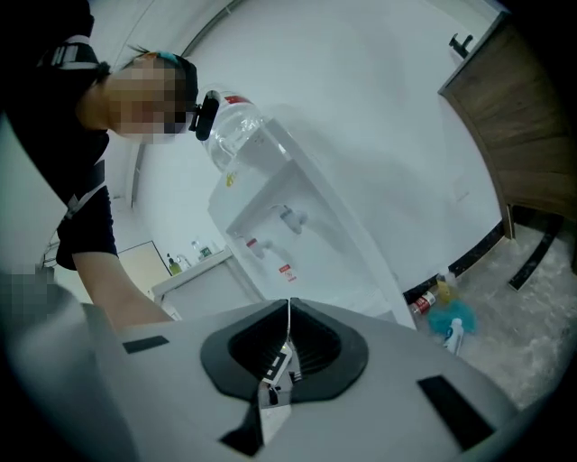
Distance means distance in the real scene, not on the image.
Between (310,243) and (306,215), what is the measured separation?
58 millimetres

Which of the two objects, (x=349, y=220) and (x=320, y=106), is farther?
(x=320, y=106)

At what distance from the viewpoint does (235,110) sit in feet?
1.02

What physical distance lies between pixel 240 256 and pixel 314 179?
264 mm

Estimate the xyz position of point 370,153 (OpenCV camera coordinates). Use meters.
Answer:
(0.307, -0.284, 0.427)

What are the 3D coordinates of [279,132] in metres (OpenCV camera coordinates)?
(-0.018, -0.174, 0.213)

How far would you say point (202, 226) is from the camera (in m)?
0.90

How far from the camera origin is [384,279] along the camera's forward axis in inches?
7.98

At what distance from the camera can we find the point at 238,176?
0.877 ft

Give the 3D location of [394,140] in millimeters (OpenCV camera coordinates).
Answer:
(392, -333, 377)

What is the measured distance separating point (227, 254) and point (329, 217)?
2.544ft

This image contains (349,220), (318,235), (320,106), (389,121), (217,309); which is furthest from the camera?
(217,309)

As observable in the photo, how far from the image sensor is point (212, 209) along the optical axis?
0.33 metres

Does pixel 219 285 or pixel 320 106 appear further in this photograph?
pixel 219 285

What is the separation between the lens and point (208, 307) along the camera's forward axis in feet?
1.97

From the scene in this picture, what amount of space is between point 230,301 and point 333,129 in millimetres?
995

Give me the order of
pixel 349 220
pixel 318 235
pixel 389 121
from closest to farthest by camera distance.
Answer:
pixel 349 220
pixel 318 235
pixel 389 121

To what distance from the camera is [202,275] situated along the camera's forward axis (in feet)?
2.17

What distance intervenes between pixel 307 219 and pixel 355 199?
1.098 ft

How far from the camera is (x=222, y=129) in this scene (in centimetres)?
31.7

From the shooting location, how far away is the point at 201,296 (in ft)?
1.98

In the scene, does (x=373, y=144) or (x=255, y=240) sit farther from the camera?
(x=373, y=144)

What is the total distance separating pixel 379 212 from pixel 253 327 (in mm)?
556
